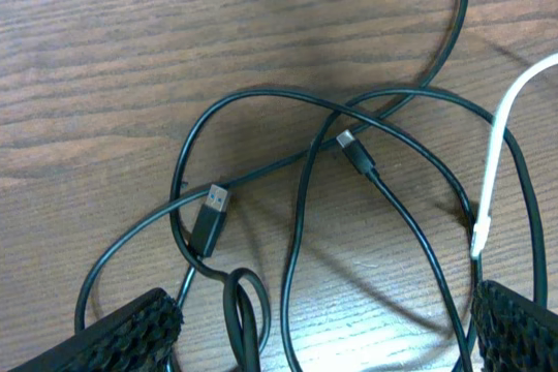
Prompt: fingertips to the black USB plug at (210, 221), forward component along the approach axis only? Reply in plain English.
Response: 84 mm or so.

Prompt: Before grasping the black USB plug at (210, 221), does the gripper need to go left? True or false?
Response: True.

